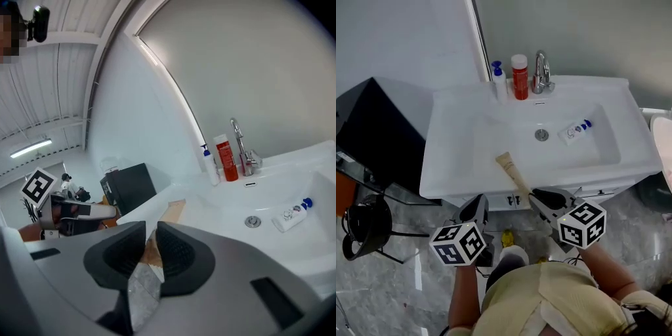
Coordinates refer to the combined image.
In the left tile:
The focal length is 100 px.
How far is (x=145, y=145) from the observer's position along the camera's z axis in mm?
884

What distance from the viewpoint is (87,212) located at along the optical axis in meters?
0.131

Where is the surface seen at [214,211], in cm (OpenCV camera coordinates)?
(15.5, 14.1, 30.2)

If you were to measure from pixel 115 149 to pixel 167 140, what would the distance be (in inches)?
37.07

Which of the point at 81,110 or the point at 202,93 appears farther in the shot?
the point at 81,110

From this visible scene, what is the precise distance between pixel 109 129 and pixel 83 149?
285.0cm

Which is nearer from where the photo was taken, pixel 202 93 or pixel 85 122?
pixel 202 93

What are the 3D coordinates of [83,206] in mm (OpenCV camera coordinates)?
(-147, 69, 131)

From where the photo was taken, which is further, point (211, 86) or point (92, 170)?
point (92, 170)

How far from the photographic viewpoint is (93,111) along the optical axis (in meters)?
1.576

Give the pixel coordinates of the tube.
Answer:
[172,211]

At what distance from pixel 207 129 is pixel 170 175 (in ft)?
1.464

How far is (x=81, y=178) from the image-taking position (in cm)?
272.6

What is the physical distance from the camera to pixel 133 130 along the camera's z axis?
0.939m

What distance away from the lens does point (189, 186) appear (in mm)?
603

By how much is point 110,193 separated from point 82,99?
7.219 ft

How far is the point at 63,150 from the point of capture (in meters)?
2.447

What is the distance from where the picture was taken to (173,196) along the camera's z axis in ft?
1.751
